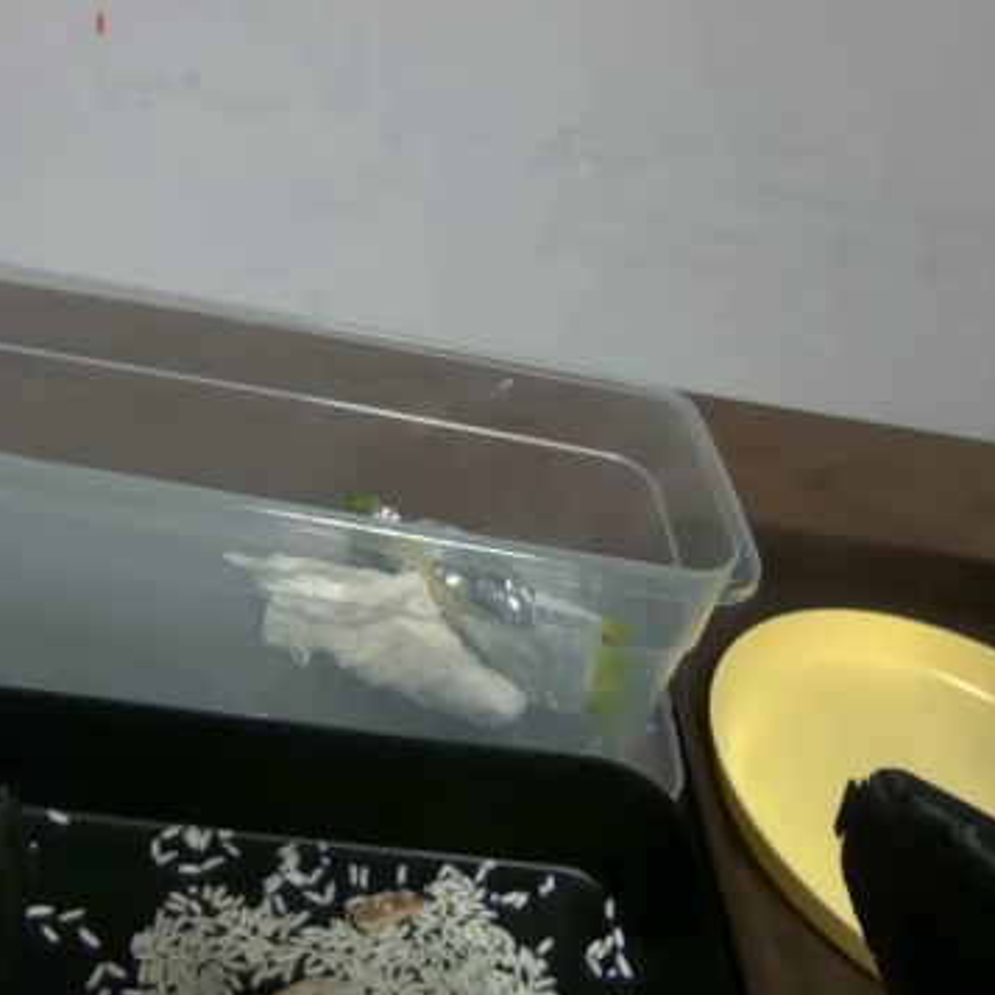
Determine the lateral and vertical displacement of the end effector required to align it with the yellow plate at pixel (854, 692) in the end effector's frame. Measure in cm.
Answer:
17.3 right; 15.9 down
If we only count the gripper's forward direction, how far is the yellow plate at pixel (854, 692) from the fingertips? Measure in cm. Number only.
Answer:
22.6
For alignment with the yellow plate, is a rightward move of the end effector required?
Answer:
yes
